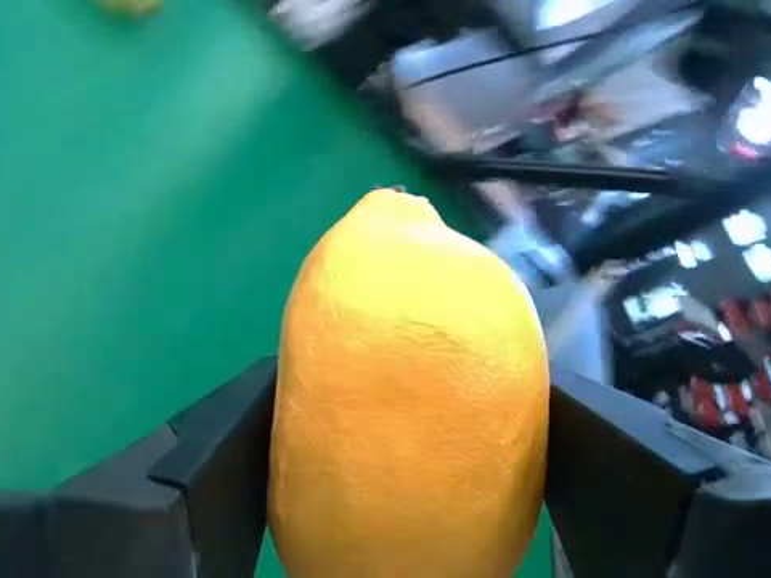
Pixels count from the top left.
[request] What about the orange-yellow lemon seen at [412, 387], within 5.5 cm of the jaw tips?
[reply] yes
